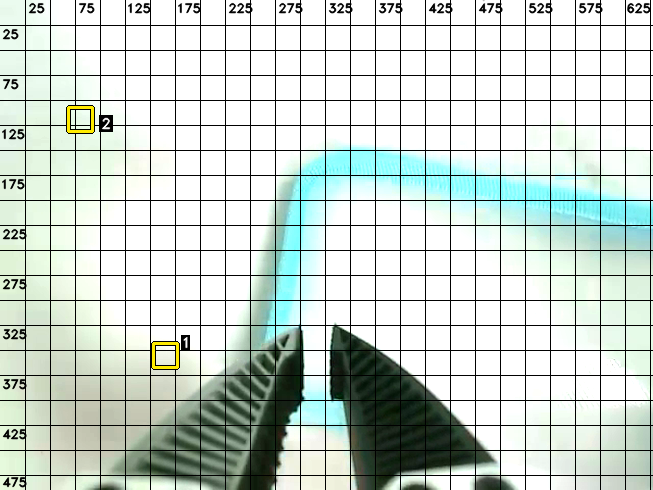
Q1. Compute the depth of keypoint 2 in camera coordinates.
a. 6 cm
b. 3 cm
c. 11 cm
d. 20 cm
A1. d.

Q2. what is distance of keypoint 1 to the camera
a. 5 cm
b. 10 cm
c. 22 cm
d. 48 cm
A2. c.

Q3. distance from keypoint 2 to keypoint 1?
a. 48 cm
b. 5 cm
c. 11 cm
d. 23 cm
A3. c.

